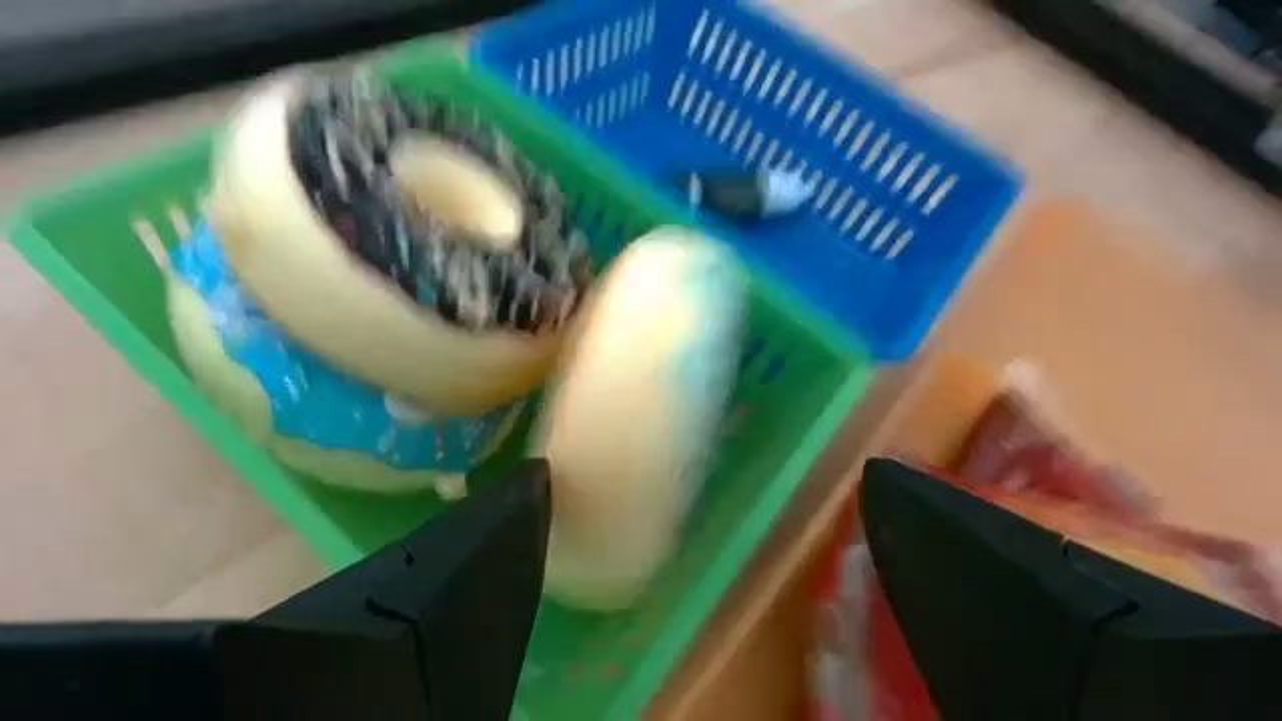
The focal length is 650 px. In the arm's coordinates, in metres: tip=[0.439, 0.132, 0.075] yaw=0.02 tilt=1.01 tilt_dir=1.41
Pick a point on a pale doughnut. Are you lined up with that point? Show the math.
Pale doughnut: pixel (631, 411)
Spot straight below the gripper: (699, 489)
Error right in the image: about -0.015 m
Error up in the image: about 0.007 m
Image right, in the arm's axes = (cos(yaw), sin(yaw)) = (cos(0.02), sin(0.02)) = (1.000, 0.020)
Image up, in the arm's axes = (-sin(yaw), cos(yaw)) = (-0.020, 1.000)
Move = error right * image right + error up * image up = -0.015 * (1.000, 0.020) + 0.007 * (-0.020, 1.000) = (-0.015, 0.007) m
New position = tip + move = (0.439, 0.132) + (-0.015, 0.007) = (0.424, 0.139) m
Distance to move = sqrt((-0.015)^2 + 0.007^2) = 0.017 m
Lined up (within 0.02 m)? 0.017 < 0.02, so yes
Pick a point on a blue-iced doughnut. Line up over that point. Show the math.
Blue-iced doughnut: pixel (301, 391)
Spot straight below the gripper: (699, 489)
Error right in the image: about -0.072 m
Error up in the image: about 0.018 m
Image right, in the arm's axes = (cos(yaw), sin(yaw)) = (cos(0.02), sin(0.02)) = (1.000, 0.020)
Image up, in the arm's axes = (-sin(yaw), cos(yaw)) = (-0.020, 1.000)
Move = error right * image right + error up * image up = -0.072 * (1.000, 0.020) + 0.018 * (-0.020, 1.000) = (-0.072, 0.017) m
New position = tip + move = (0.439, 0.132) + (-0.072, 0.017) = (0.367, 0.149) m
Distance to move = sqrt((-0.072)^2 + 0.017^2) = 0.074 m
Lined up to begin with (within 0.02 m)? 0.074 >= 0.02, so no
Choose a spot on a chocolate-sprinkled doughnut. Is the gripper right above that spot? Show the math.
Chocolate-sprinkled doughnut: pixel (411, 231)
Spot straight below the gripper: (699, 489)
Error right in the image: about -0.056 m
Error up in the image: about 0.039 m
Image right, in the arm's axes = (cos(yaw), sin(yaw)) = (cos(0.02), sin(0.02)) = (1.000, 0.020)
Image up, in the arm's axes = (-sin(yaw), cos(yaw)) = (-0.020, 1.000)
Move = error right * image right + error up * image up = -0.056 * (1.000, 0.020) + 0.039 * (-0.020, 1.000) = (-0.057, 0.038) m
New position = tip + move = (0.439, 0.132) + (-0.057, 0.038) = (0.382, 0.170) m
Distance to move = sqrt((-0.057)^2 + 0.038^2) = 0.069 m
Lined up (within 0.02 m)? 0.069 >= 0.02, so no
